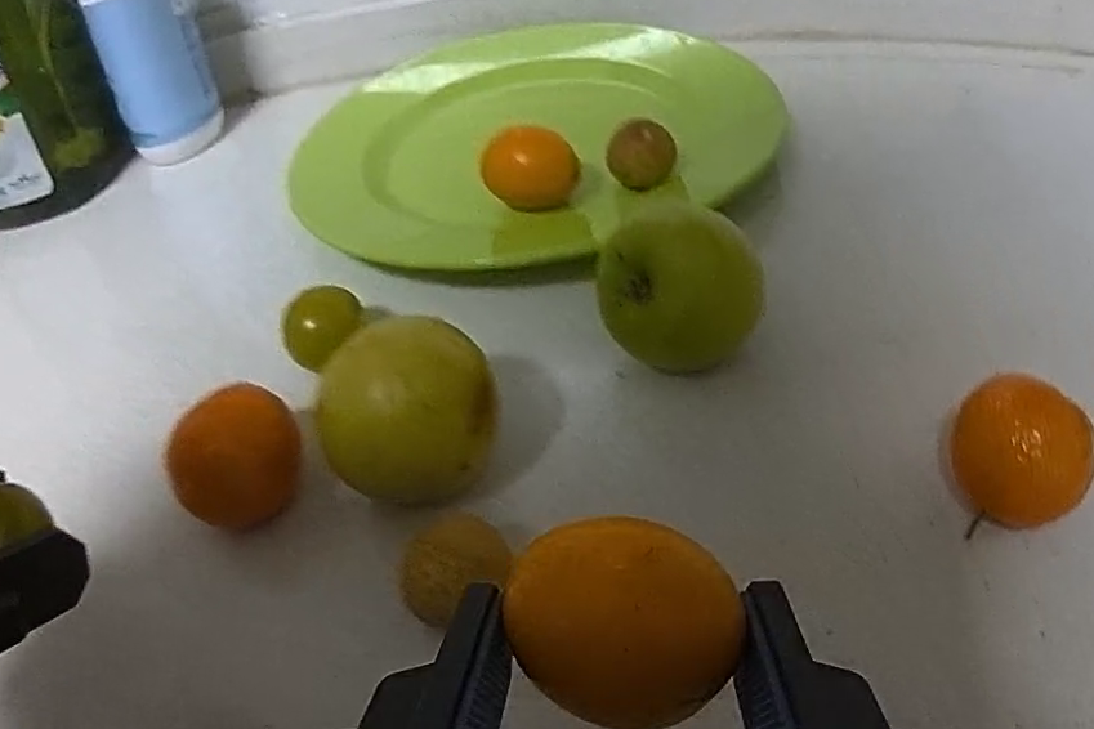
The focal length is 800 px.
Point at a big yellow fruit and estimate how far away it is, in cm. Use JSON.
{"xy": [620, 617], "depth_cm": 10.2}
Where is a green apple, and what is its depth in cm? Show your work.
Location: (677, 274)
Opposite edges: (615, 232), (742, 341)
Span in pixels = √((742 - 615)² + (341 - 232)²) = 167 px
True span ≈ 4.8 cm
Depth = focal length × true span / span in pixels = 800 × 4.8 / 167 = 23.0 cm
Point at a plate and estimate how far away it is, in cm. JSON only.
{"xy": [384, 175], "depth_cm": 33.3}
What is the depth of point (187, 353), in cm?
27.1
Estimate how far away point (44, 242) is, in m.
0.353
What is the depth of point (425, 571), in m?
0.175
